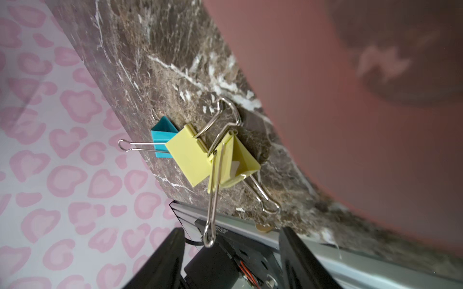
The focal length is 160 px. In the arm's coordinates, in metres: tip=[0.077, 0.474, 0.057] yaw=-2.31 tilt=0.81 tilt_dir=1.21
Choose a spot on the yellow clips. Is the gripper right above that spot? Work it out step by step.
Yellow clips: pixel (233, 162)
Where the gripper would land: (273, 188)
Gap right in the image ≈ -0.023 m
Gap up in the image ≈ 0.022 m
Image right, in the arm's axes = (cos(yaw), sin(yaw)) = (cos(-2.31), sin(-2.31)) = (-0.674, -0.739)
Image up, in the arm's axes = (-sin(yaw), cos(yaw)) = (0.739, -0.674)
Move = gap right × image right + gap up × image up = -0.023 × (-0.674, -0.739) + 0.022 × (0.739, -0.674) = (0.032, 0.002) m
Target = tip + move = (0.077, 0.474) + (0.032, 0.002) = (0.109, 0.476) m
Length of the move = √(0.032² + 0.002²) = 0.032 m
Lined up (within 0.02 m)? 0.032 ≥ 0.02, so no
